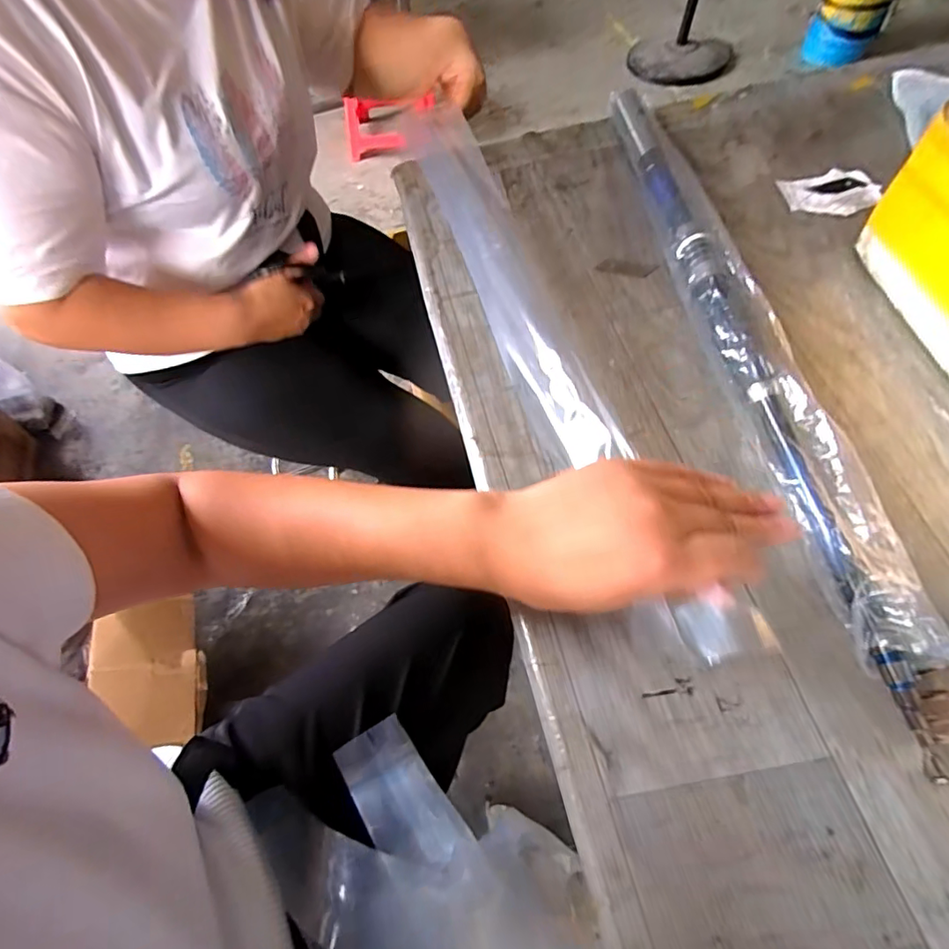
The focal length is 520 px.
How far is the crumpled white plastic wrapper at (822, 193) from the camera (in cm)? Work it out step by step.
Edge pixels: (779, 191), (882, 191)
True size ≈ 9.1 cm
Size in the image = 882 - 779 = 103 px
Distance from the camera = focal length × true size / size in the image = 520 × 9.1 / 103 = 45.9 cm
